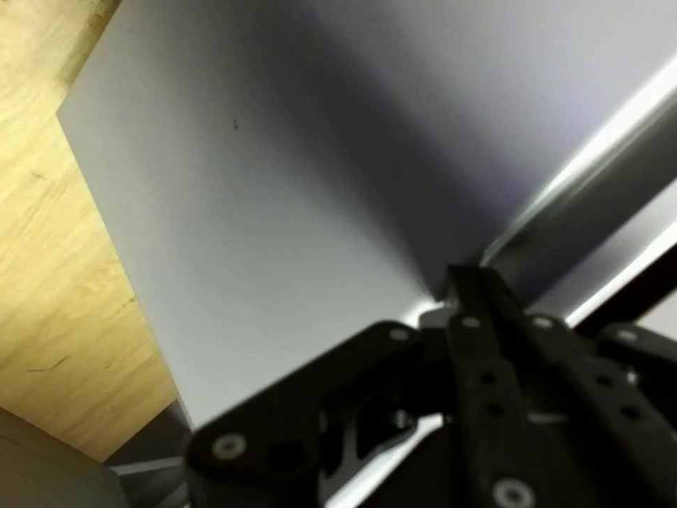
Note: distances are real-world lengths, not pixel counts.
Q1. How far apart, point to point, are the point at (57, 310) and the point at (116, 280)? Answer in a sentence.
A1. The point at (116, 280) lies at a distance from the point at (57, 310) of about 0.061 m.

Q2. Measure the point at (525, 82) to the point at (438, 33), straight line. Answer in a sentence.
A2. Going straight from the point at (525, 82) to the point at (438, 33) covers 0.035 m.

Q3. Find the distance between the point at (302, 413) and the point at (3, 413). Answer in a sentence.
A3. A straight line from the point at (302, 413) to the point at (3, 413) would be 0.644 m long.

Q4. How much further from the camera does the point at (116, 280) appear to be than the point at (438, 33)? Answer in a sentence.
A4. Relative to the camera, the point at (116, 280) is deeper than the point at (438, 33) by 0.388 m.

Q5. Give the depth of the point at (57, 310) relative to the camera. Answer in a sentence.
A5. From the lens, the point at (57, 310) is about 0.542 m away.

Q6. is the point at (3, 413) closer than 0.5 m to the camera
A6. no

